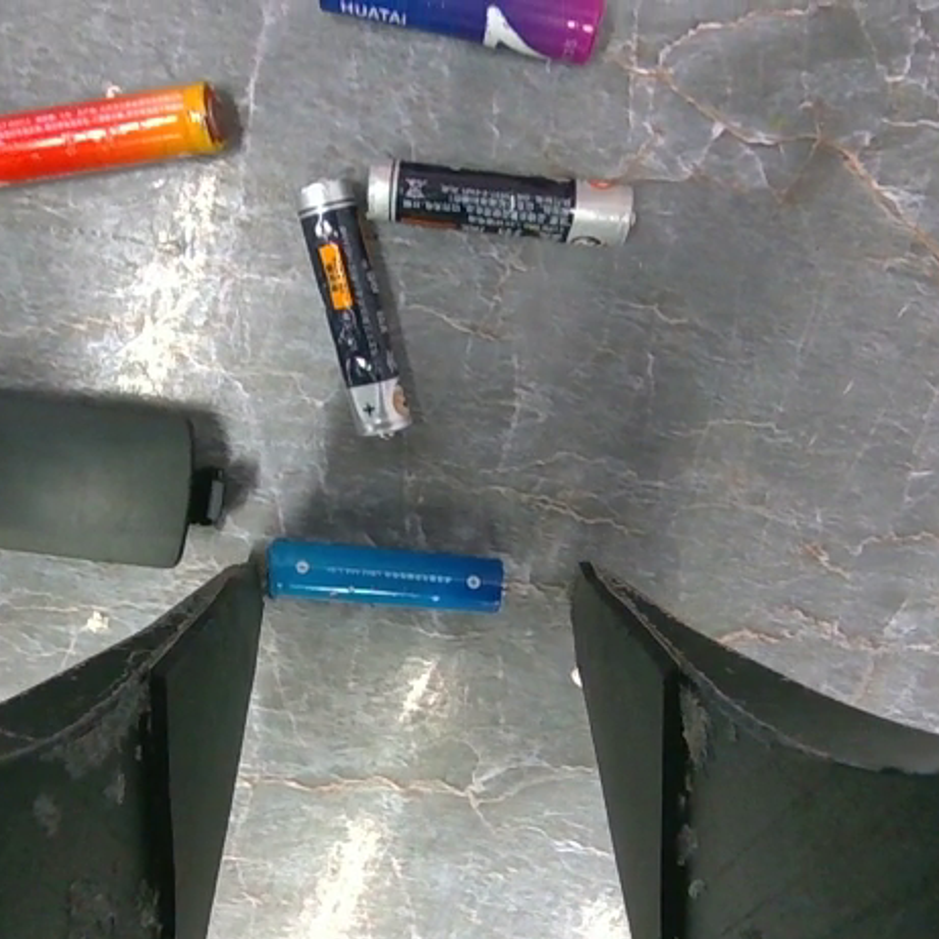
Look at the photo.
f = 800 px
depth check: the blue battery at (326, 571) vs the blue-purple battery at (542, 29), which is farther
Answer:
the blue battery
